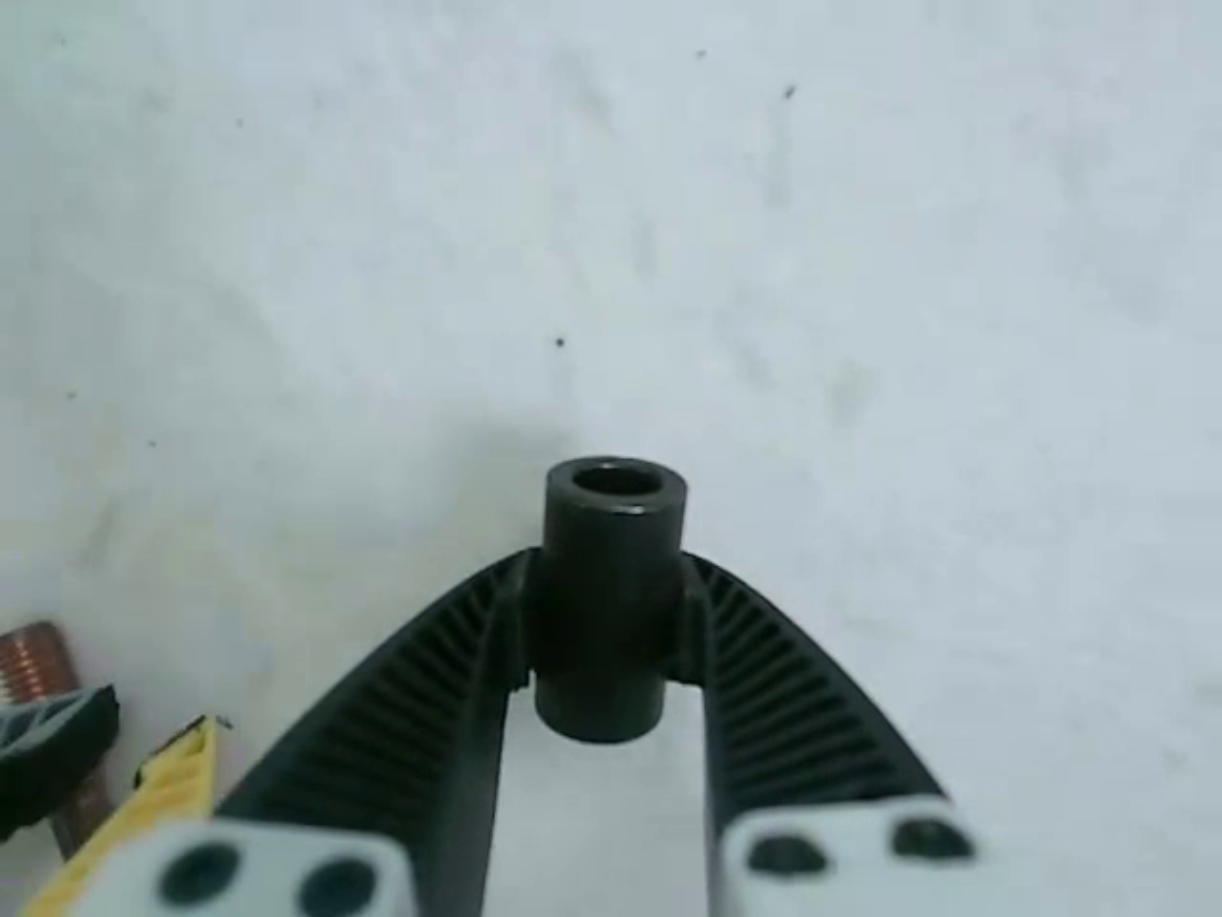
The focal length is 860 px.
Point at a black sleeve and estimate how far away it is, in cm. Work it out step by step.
Position in the image: (613, 593)
Endpoints: (599, 456), (617, 742)
Span in pixels = sqrt((617 - 599)^2 + (742 - 456)^2) = 287 px
Physical span ≈ 4.1 cm
Distance from the camera = focal length * physical span / span in pixels = 860 * 4.1 / 287 = 12.3 cm
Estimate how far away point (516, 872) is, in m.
0.15
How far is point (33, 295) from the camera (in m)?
0.13
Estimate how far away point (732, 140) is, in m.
0.13
